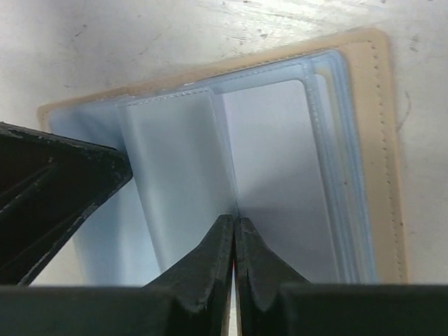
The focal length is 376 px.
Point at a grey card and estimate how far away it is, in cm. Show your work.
Position in the image: (274, 170)
Opposite edges: (237, 193), (321, 179)
Apparent size = √((321 - 237)² + (193 - 179)²) = 85 px
Actual size ≈ 3.4 cm
Distance = focal length · actual size / apparent size = 376 · 3.4 / 85 = 15.0 cm
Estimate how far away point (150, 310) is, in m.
0.03
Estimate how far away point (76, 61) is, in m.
0.17
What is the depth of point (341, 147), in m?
0.13
